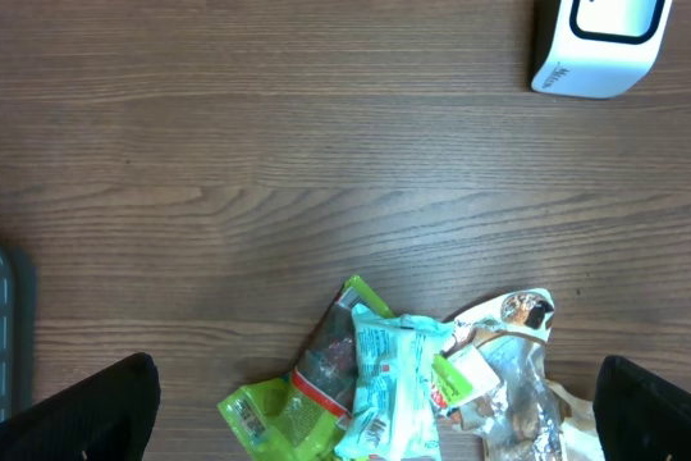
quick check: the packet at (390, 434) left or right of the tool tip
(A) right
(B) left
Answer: A
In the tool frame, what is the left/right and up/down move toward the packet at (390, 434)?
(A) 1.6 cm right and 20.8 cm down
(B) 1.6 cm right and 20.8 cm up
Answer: A
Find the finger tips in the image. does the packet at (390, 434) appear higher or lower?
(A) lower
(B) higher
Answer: A
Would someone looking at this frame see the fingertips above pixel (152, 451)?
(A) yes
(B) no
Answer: A
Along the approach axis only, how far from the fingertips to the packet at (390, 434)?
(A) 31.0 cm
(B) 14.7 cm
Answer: B
